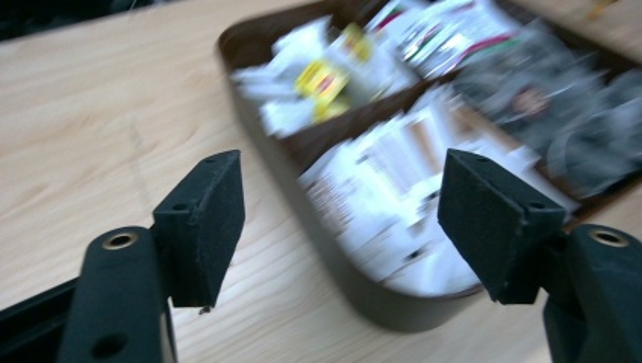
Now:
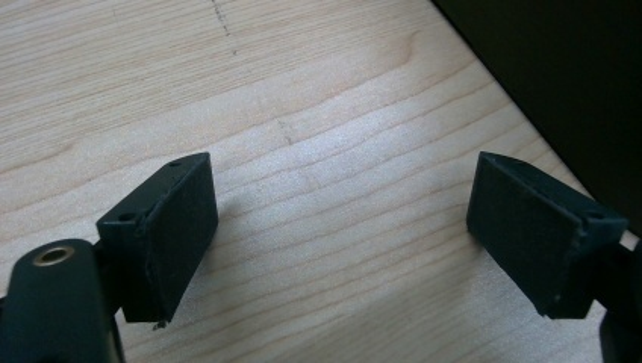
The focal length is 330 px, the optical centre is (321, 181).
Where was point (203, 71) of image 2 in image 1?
hidden
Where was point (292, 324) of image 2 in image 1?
out of view
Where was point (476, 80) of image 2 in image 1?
[290, 228]
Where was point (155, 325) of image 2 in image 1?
on the gripper
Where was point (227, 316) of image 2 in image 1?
out of view
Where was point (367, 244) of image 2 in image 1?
[214, 337]
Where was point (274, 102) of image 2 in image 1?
hidden
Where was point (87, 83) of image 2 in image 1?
[62, 255]
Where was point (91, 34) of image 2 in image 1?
[67, 221]
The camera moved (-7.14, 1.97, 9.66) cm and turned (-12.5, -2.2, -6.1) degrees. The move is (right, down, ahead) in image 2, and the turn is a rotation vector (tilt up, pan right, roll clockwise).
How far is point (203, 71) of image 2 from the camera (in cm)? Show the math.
Match in image 1: hidden, so can't triangulate
Depth ≈ 12.5 cm
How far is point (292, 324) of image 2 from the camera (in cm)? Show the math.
Match in image 1: out of view, so can't triangulate
Depth ≈ 8.9 cm
